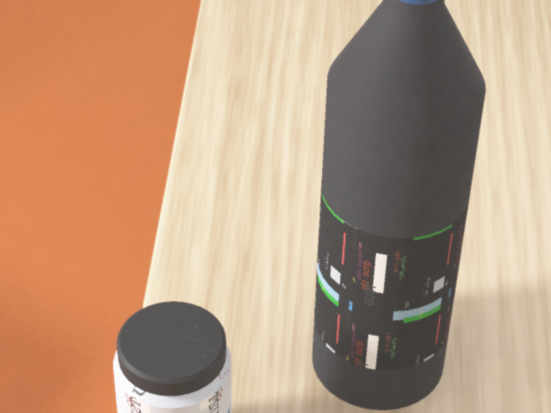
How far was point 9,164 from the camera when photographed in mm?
2305

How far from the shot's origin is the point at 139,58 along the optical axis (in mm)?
2522

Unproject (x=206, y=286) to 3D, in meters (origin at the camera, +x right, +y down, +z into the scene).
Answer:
(-0.048, 0.056, 0.981)

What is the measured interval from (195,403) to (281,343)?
0.16 metres

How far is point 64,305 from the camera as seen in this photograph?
81.84 inches

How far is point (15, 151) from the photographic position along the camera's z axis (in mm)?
2331

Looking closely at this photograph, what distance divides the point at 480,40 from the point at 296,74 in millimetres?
166

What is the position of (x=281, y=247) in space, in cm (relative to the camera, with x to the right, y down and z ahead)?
(0.4, 2.9, 101.0)

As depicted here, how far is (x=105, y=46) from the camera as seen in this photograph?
254.7cm

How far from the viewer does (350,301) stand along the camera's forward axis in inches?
33.21

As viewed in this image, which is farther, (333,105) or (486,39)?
(486,39)

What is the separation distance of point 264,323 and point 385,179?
22.1 cm

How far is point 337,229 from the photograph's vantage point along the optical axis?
32.09 inches

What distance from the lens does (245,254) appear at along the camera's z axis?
1.00m

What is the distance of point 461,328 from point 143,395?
0.861ft

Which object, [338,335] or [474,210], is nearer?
[338,335]

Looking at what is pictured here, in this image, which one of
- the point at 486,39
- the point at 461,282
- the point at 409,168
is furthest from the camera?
the point at 486,39

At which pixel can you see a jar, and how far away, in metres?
(172, 361), 0.785 metres
